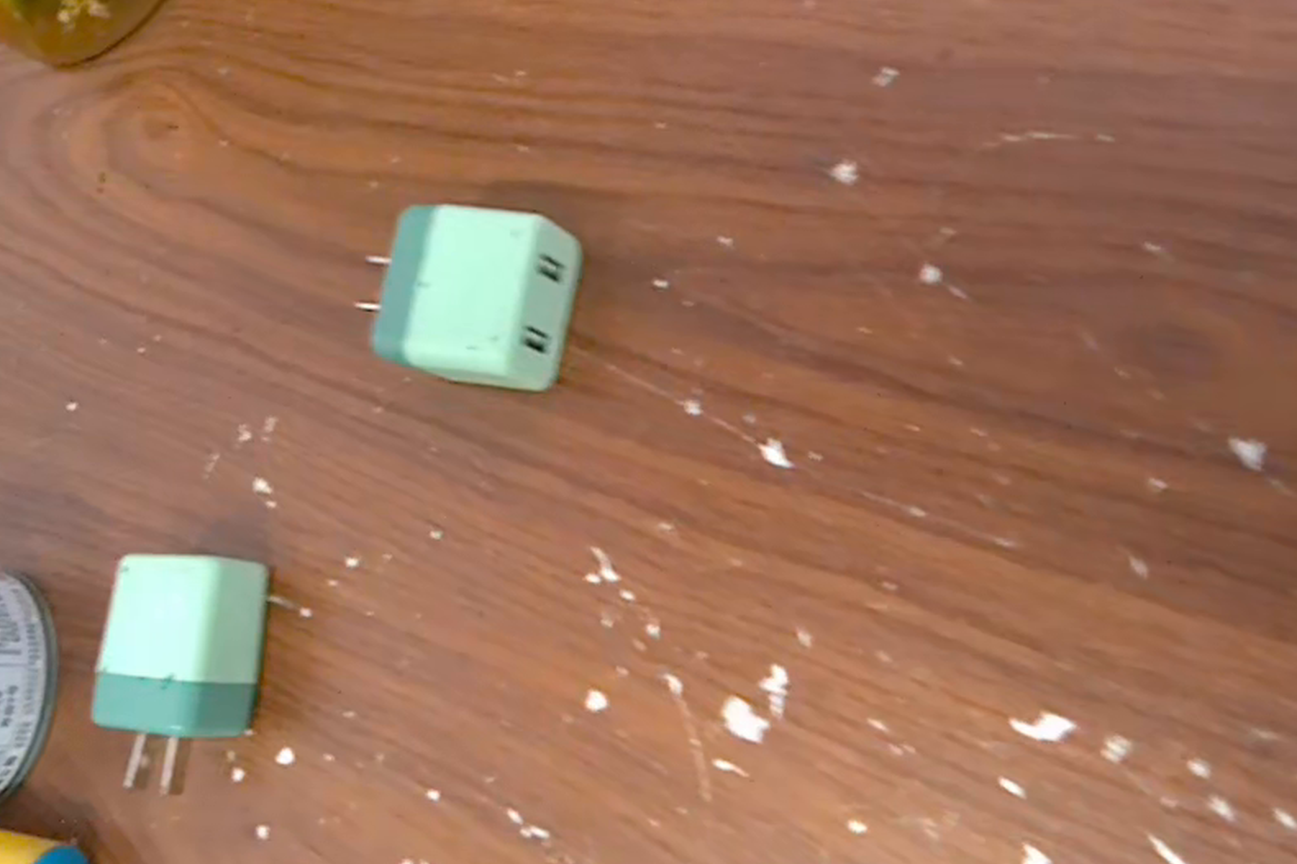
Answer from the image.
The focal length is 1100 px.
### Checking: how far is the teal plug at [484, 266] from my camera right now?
The teal plug at [484, 266] sits about 0.300 metres away.

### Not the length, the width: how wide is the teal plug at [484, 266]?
Roughly 0.054 metres.

